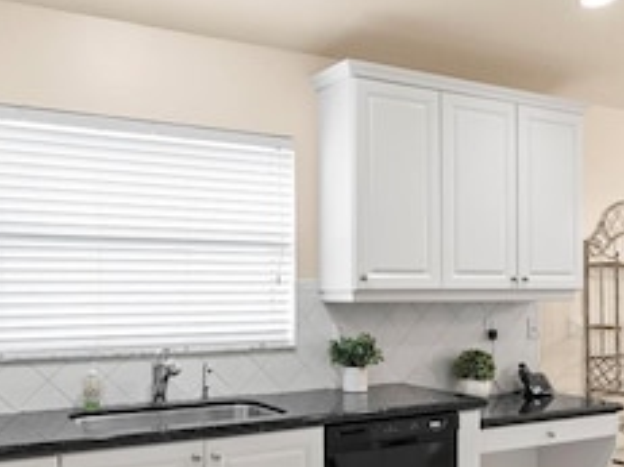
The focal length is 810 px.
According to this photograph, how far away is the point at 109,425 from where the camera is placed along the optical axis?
3100 mm

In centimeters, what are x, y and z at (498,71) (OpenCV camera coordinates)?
(102, -87, 438)

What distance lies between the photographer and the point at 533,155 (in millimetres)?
4115

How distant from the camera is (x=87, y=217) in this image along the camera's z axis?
11.5 ft

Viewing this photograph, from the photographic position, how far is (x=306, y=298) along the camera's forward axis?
385cm

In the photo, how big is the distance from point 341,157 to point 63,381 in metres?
1.53

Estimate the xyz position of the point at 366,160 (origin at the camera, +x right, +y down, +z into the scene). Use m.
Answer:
(0.25, -0.32, 3.68)

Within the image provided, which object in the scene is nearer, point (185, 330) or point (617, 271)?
point (185, 330)

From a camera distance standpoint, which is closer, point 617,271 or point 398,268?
point 398,268

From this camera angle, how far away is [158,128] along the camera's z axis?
363 centimetres

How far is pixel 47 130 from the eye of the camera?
3.44 metres

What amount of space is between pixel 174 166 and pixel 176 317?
0.66 meters

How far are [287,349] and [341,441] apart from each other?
2.58ft

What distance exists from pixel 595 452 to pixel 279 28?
2620 mm

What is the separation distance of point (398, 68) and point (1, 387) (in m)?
2.23

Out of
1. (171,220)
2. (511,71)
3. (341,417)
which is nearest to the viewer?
(341,417)

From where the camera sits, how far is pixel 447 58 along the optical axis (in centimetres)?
416

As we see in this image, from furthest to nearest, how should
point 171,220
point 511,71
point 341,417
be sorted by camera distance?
point 511,71
point 171,220
point 341,417

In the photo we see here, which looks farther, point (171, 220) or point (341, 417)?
point (171, 220)

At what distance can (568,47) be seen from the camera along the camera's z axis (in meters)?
4.09

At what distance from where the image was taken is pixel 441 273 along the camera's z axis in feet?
12.5

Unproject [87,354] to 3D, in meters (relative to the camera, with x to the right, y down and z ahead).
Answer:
(-0.91, 0.51, 3.40)

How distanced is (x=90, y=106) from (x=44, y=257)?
652 millimetres
